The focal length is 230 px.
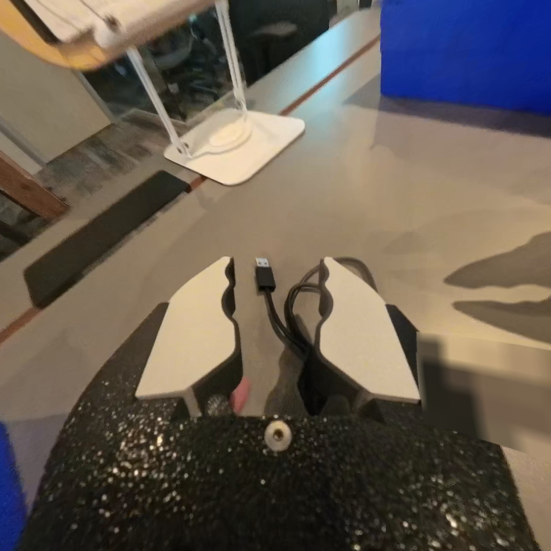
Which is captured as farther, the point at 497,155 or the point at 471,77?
the point at 471,77

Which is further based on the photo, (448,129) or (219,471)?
(448,129)

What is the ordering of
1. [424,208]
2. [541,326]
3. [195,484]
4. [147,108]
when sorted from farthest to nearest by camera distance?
[147,108]
[424,208]
[541,326]
[195,484]

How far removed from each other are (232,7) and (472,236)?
1153mm

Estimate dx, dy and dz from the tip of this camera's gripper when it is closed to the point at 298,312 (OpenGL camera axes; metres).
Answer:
(0.019, -0.041, -0.056)

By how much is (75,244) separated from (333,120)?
426mm

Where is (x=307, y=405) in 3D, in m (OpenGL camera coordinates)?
(0.022, -0.091, -0.162)

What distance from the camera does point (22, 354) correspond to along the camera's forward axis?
0.819 ft

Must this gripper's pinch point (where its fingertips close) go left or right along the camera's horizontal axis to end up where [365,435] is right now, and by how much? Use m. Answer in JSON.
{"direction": "right", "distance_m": 0.019}

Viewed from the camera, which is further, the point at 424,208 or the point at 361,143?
the point at 361,143

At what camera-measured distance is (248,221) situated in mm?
277

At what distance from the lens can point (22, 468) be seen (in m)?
0.18

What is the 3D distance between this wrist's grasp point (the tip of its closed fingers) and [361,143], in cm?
25.5

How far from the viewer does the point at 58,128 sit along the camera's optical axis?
260.2 centimetres

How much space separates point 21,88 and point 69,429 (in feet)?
12.58

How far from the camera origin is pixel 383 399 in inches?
2.41

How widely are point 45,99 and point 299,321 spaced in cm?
381.6

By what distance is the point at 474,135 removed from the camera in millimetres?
262

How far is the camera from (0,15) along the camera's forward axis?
0.615 ft

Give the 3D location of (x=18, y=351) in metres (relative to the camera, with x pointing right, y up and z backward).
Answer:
(-0.281, -0.083, -0.253)

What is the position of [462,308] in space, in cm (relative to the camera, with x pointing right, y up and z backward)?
(13.8, -2.4, -17.1)

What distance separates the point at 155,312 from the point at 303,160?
297mm

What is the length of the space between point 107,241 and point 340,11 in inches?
180.32

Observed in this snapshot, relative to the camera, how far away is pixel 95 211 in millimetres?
375

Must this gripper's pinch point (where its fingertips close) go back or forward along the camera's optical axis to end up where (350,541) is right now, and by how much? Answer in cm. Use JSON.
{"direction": "back", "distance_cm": 10.7}

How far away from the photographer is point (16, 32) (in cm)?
19.5

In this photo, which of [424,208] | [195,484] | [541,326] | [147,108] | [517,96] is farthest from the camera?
[147,108]
